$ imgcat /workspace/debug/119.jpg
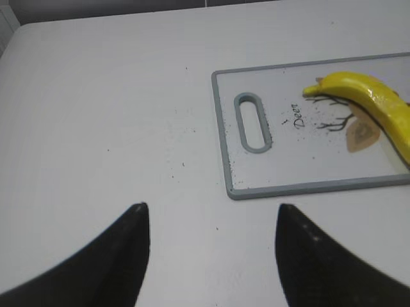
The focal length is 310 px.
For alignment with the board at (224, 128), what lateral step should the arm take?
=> 2.0 centimeters right.
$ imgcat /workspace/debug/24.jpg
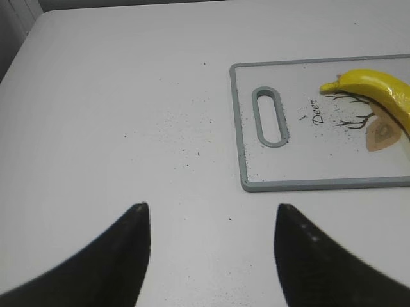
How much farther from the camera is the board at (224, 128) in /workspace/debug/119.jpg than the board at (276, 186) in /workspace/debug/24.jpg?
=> 7.1 centimeters.
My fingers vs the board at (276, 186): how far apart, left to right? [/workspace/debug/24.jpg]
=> 7.7 centimeters right.
